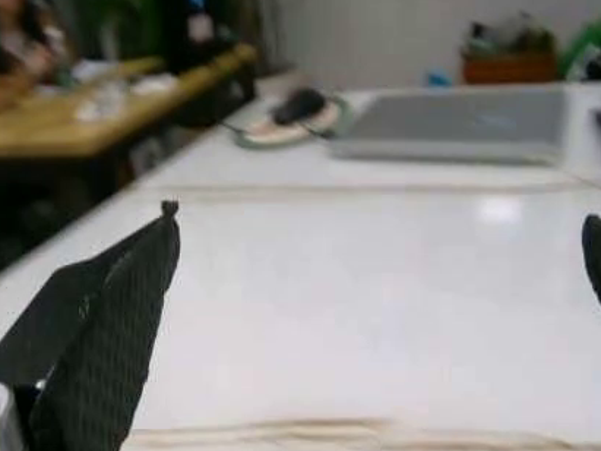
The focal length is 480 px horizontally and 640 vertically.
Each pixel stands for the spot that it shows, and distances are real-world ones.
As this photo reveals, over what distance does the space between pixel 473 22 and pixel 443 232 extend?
204.1 centimetres

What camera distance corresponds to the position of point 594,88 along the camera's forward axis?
680mm

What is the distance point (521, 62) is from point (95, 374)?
210.2cm

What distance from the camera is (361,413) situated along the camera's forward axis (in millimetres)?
336

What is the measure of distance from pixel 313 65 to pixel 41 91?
1.412 m

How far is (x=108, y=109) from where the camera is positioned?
1.387 metres

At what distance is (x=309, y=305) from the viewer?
44.6 centimetres

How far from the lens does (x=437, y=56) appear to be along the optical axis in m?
2.391

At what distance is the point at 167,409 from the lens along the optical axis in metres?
0.386

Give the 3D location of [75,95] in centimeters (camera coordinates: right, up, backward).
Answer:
(-78.9, 34.1, -170.0)

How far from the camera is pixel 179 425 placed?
14.58 inches

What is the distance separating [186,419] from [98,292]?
308 mm

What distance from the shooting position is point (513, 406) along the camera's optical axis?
0.310 meters

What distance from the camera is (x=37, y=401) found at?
0.071 meters

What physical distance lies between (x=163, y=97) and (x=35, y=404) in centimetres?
142.8

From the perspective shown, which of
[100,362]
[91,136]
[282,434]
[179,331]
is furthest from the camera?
[91,136]

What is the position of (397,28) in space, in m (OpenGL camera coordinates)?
(0.505, 0.774, -2.452)

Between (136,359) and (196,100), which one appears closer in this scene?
(136,359)

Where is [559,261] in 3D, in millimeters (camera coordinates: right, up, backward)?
(230, -24, -407)

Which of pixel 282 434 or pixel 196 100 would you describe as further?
pixel 196 100

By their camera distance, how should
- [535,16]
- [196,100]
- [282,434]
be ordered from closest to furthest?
[282,434], [196,100], [535,16]

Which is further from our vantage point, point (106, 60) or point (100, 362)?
point (106, 60)

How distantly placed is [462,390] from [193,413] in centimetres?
20.5
